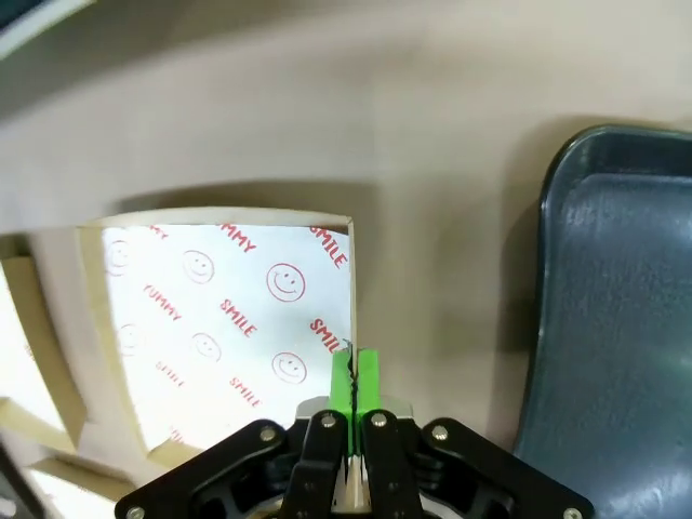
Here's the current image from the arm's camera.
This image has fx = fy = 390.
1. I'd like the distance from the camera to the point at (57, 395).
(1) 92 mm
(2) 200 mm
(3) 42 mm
(2)
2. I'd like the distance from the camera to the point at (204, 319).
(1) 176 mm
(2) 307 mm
(1)
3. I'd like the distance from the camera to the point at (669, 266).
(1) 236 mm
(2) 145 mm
(2)
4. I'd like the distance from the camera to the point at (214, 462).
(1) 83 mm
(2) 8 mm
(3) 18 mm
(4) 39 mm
(1)
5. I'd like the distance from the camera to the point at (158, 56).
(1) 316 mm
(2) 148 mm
(2)
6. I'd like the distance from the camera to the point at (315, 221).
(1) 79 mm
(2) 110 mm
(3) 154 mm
(3)
